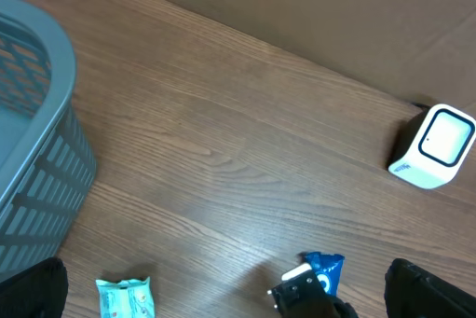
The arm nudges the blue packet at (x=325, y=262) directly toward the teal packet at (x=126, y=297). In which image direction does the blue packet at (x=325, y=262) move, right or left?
left

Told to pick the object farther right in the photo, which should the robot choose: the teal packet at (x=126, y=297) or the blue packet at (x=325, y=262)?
the blue packet

